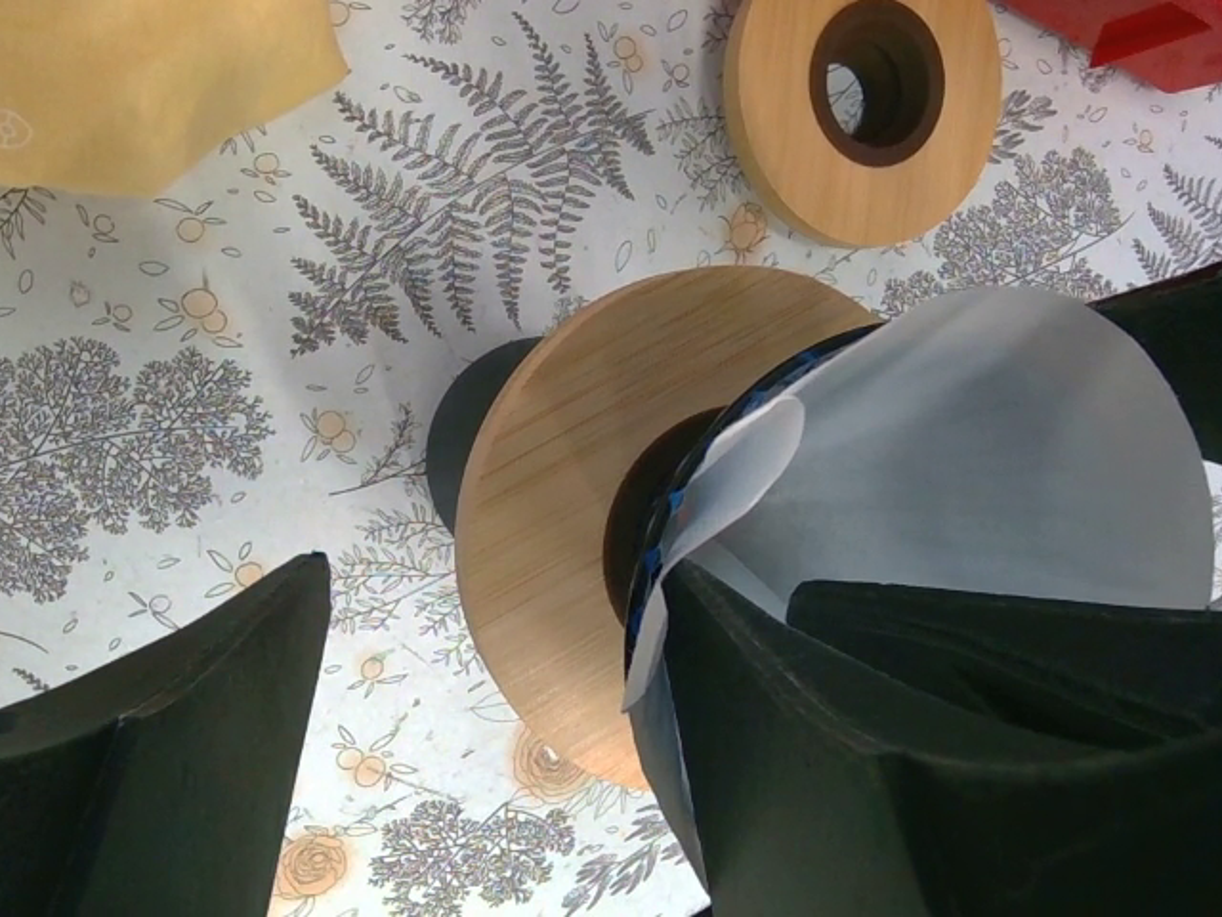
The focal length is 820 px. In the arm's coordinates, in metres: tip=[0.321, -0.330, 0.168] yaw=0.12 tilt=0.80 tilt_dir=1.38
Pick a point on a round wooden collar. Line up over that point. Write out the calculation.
Round wooden collar: pixel (657, 354)
Going straight down, the gripper lands at: (470, 550)
Gap right in the image ≈ 0.039 m
Gap up in the image ≈ 0.040 m
Image right, in the arm's axes = (cos(yaw), sin(yaw)) = (cos(0.12), sin(0.12)) = (0.993, 0.120)
Image up, in the arm's axes = (-sin(yaw), cos(yaw)) = (-0.120, 0.993)
Move = gap right × image right + gap up × image up = 0.039 × (0.993, 0.120) + 0.040 × (-0.120, 0.993) = (0.034, 0.044) m
Goal = tip + move = (0.321, -0.330) + (0.034, 0.044) = (0.355, -0.286) m
Length of the move = √(0.034² + 0.044²) = 0.056 m
Lined up before the move (within 0.02 m)? 0.056 ≥ 0.02, so no
